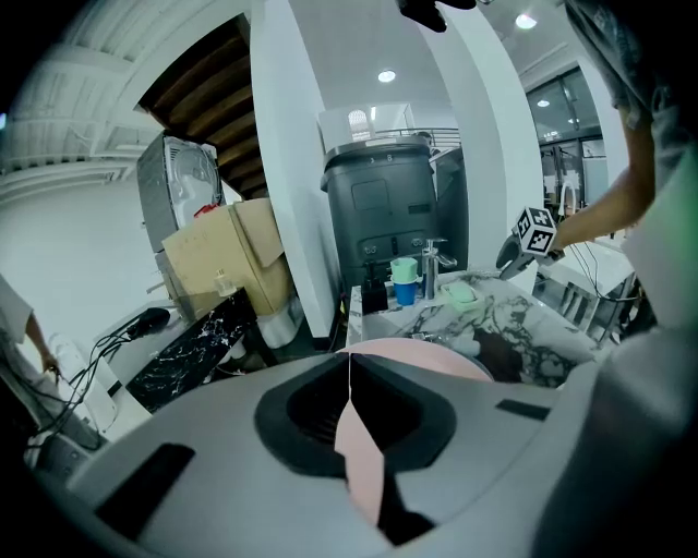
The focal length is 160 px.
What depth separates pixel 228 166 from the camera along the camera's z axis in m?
1.647

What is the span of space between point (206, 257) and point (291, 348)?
0.752m

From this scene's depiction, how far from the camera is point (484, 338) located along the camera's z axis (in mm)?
372

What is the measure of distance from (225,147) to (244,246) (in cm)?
207.4

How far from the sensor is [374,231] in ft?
2.459

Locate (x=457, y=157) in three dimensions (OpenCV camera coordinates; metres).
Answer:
(0.604, -0.659, 0.697)

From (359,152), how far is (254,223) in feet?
1.696

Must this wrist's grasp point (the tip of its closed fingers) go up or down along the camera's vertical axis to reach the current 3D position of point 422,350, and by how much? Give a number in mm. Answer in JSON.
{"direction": "down", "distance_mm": 50}

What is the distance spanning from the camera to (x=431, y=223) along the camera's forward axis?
0.729 metres

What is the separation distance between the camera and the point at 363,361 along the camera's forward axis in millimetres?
93

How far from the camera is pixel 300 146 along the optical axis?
2.630ft

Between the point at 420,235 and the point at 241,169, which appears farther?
the point at 241,169

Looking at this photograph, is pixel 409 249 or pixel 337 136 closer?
pixel 409 249

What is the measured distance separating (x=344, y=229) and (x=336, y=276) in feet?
1.845

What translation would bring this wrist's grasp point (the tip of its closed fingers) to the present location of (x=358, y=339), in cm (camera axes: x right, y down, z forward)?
(1.0, 6.7, 18.8)

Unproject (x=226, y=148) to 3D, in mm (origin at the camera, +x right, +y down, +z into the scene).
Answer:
(-1531, -1593, 1458)

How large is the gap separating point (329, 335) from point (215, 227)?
0.785 meters

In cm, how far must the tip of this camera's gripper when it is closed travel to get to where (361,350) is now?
13.1

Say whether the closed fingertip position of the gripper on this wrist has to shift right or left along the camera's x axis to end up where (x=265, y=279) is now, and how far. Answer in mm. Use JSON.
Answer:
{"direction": "left", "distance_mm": 352}

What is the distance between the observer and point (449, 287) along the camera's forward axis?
43.6 cm

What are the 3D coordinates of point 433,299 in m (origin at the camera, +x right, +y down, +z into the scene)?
(0.240, 0.067, 0.432)

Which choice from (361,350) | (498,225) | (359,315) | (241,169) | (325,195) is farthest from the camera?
(241,169)

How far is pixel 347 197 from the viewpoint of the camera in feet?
2.327

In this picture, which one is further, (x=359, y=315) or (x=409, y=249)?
(x=409, y=249)

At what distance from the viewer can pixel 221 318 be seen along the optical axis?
453 mm

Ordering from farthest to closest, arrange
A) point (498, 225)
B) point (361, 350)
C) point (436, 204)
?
1. point (436, 204)
2. point (498, 225)
3. point (361, 350)

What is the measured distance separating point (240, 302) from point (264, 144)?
0.673 m
